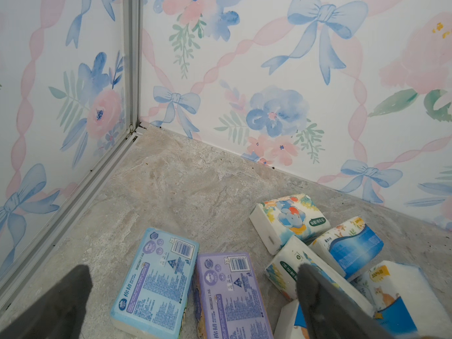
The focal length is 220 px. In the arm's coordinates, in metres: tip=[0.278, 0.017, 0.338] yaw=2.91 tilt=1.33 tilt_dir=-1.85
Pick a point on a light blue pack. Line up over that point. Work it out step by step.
Light blue pack: pixel (156, 281)
Going straight down, the gripper lands: below the image
Error right in the image ≈ -0.005 m
Error up in the image ≈ 0.089 m
Image right, in the arm's axes = (cos(yaw), sin(yaw)) = (cos(2.91), sin(2.91)) = (-0.973, 0.230)
Image up, in the arm's axes = (-sin(yaw), cos(yaw)) = (-0.230, -0.973)
Move = error right × image right + error up × image up = -0.005 × (-0.973, 0.230) + 0.089 × (-0.230, -0.973) = (-0.016, -0.088) m
Goal = tip + move = (0.278, 0.017) + (-0.016, -0.088) = (0.262, -0.071) m
Length of the move = √((-0.016)² + (-0.088)²) = 0.089 m
Lined up before moving (within 0.02 m)? 0.089 ≥ 0.02, so no
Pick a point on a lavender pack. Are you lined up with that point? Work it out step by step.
Lavender pack: pixel (228, 298)
Going straight down, the gripper lands: below the image
Error right in the image ≈ 0.107 m
Error up in the image ≈ 0.075 m
Image right, in the arm's axes = (cos(yaw), sin(yaw)) = (cos(2.91), sin(2.91)) = (-0.973, 0.230)
Image up, in the arm's axes = (-sin(yaw), cos(yaw)) = (-0.230, -0.973)
Move = error right × image right + error up × image up = 0.107 × (-0.973, 0.230) + 0.075 × (-0.230, -0.973) = (-0.121, -0.048) m
Goal = tip + move = (0.278, 0.017) + (-0.121, -0.048) = (0.157, -0.031) m
Length of the move = √((-0.121)² + (-0.048)²) = 0.130 m
Lined up (within 0.02 m)? 0.130 ≥ 0.02, so no
